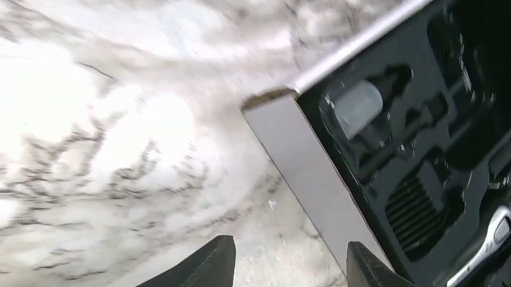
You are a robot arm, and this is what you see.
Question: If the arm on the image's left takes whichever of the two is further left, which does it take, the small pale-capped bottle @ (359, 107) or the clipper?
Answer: The small pale-capped bottle

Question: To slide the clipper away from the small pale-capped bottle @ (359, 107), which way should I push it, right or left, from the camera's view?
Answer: Right

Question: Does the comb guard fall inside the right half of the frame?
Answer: Yes

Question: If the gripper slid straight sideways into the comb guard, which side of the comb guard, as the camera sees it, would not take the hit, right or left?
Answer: Right

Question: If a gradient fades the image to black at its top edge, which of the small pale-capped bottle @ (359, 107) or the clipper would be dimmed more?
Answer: The small pale-capped bottle

